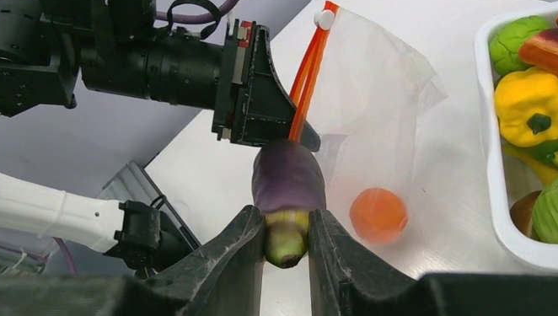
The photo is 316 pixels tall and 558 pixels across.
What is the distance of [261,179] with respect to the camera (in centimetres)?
16.8

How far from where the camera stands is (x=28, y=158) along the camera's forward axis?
719mm

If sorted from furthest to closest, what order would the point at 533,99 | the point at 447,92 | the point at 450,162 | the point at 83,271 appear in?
the point at 83,271
the point at 447,92
the point at 450,162
the point at 533,99

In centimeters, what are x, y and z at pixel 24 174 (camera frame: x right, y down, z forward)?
(-50.2, 3.2, 72.9)

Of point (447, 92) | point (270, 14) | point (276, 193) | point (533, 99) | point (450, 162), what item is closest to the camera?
point (276, 193)

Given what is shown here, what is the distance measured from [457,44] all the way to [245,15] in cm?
45.9

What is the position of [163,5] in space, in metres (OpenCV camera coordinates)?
(-0.227, -0.299, 0.728)

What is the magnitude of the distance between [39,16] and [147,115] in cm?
54.5

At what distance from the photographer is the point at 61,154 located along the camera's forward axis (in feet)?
2.469

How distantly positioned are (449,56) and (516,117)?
0.956 feet

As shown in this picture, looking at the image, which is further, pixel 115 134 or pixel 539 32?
pixel 115 134

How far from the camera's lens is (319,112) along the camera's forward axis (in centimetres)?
33.3

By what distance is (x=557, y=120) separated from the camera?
0.347 m

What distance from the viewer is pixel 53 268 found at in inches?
29.98

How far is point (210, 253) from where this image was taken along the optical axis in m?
0.092

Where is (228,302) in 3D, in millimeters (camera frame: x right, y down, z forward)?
(-10, 28, 69)

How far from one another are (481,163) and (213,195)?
1.503ft

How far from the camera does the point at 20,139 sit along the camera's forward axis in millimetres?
694

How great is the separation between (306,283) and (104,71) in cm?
39.1

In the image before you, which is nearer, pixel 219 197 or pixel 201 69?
pixel 201 69

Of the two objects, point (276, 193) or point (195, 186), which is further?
point (195, 186)

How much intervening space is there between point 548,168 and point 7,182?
0.652 meters

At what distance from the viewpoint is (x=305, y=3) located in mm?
909
